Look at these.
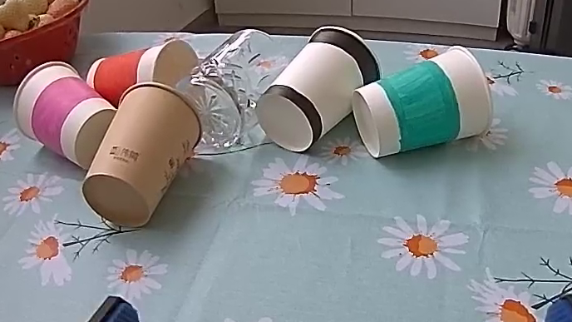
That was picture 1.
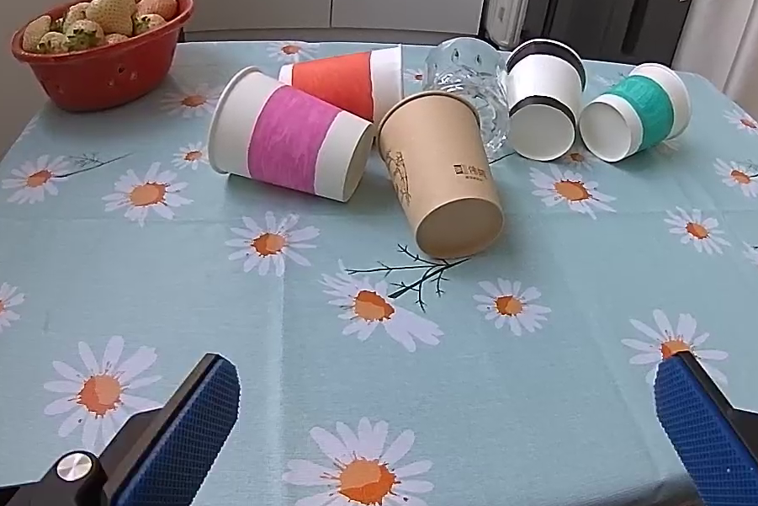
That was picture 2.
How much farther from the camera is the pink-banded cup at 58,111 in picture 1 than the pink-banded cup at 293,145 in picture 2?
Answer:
6.2 centimetres
